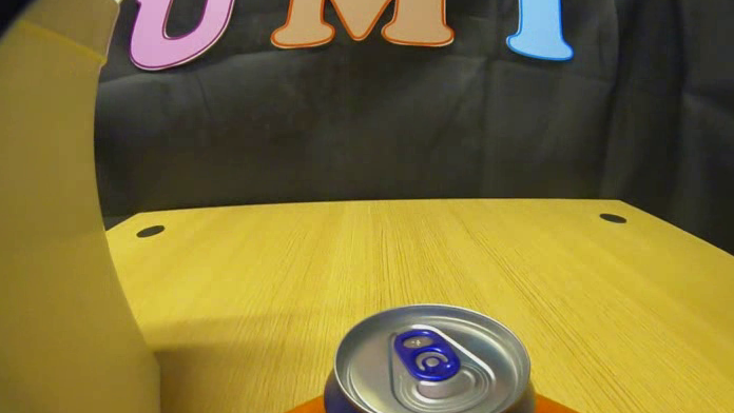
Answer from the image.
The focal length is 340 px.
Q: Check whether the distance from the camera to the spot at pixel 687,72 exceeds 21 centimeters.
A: yep
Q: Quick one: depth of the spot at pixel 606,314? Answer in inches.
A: about 8.8 inches
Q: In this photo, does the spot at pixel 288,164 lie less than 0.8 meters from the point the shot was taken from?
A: yep
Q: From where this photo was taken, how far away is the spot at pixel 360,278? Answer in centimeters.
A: about 32.4 centimeters
